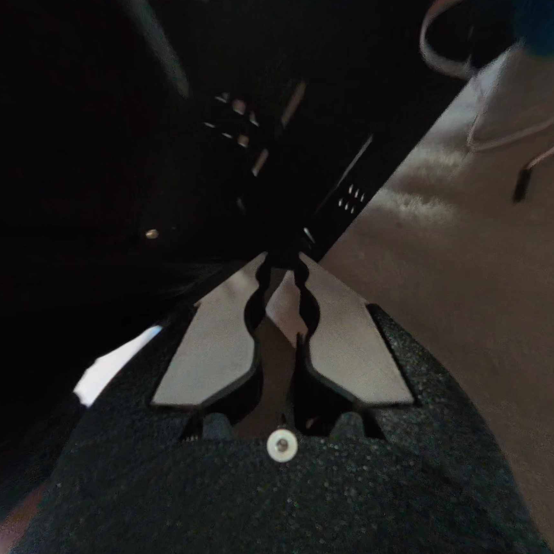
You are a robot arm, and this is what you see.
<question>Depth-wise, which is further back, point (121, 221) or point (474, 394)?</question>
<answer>point (121, 221)</answer>
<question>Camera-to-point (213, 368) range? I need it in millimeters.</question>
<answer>72 mm</answer>
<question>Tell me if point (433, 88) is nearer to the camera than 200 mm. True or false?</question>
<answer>true</answer>
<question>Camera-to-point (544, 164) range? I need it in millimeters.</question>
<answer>116 mm</answer>
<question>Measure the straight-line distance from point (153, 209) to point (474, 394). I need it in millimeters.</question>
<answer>160 mm</answer>
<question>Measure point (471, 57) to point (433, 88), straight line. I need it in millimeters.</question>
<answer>17 mm</answer>
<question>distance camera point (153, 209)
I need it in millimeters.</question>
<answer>109 mm</answer>
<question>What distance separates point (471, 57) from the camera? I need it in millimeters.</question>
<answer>110 mm</answer>
